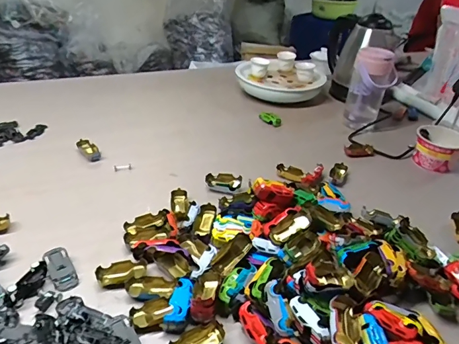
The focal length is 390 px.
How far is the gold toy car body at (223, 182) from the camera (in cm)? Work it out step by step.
Opposite edges: (205, 180), (242, 182)
Physical size ≈ 6.7 cm
Size in pixels = √((242 − 205)² + (182 − 180)²) = 37 px
Depth = focal length × physical size / size in pixels = 390 × 6.7 / 37 = 70.6 cm
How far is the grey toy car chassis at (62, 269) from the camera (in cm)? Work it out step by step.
Opposite edges: (51, 249), (70, 289)
Physical size ≈ 6.0 cm
Size in pixels = √((70 − 51)² + (289 − 249)²) = 44 px
Depth = focal length × physical size / size in pixels = 390 × 6.0 / 44 = 53.2 cm
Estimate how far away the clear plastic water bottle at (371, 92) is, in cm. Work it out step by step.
Opposite edges: (375, 47), (356, 129)
Physical size ≈ 19.2 cm
Size in pixels = √((375 − 356)² + (129 − 47)²) = 84 px
Depth = focal length × physical size / size in pixels = 390 × 19.2 / 84 = 89.1 cm
